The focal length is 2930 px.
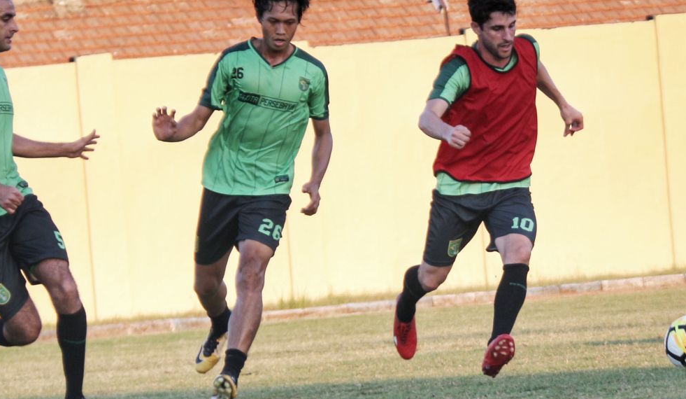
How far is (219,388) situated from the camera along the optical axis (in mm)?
14675

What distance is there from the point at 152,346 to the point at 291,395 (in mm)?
10716

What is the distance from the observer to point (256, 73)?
1603 cm

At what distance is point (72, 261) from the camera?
3276 centimetres

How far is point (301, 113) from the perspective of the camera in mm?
16359

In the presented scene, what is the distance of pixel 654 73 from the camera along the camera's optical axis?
115 ft

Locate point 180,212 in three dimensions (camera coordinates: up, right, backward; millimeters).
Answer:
(-147, -1838, -33193)

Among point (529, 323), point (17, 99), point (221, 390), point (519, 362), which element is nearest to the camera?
point (221, 390)

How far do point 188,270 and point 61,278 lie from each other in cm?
1801

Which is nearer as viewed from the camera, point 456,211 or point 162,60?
point 456,211

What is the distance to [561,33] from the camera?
114ft

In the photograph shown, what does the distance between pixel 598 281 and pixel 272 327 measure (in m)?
5.74

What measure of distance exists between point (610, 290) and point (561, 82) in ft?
8.86

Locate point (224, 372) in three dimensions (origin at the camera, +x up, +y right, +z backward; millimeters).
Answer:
(-881, -605, -14910)

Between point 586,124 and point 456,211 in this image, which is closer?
point 456,211

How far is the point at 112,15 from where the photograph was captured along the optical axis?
133ft

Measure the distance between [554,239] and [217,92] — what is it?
18705 mm

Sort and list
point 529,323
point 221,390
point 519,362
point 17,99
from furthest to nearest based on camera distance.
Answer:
point 17,99 > point 529,323 > point 519,362 > point 221,390

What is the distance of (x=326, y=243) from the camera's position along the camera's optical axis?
3369 cm

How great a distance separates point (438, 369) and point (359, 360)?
2.06m

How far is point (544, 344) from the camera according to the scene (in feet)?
66.1

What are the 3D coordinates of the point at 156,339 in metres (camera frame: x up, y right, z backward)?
(-1.37, -1.83, -28.80)

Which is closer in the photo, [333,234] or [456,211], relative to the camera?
[456,211]
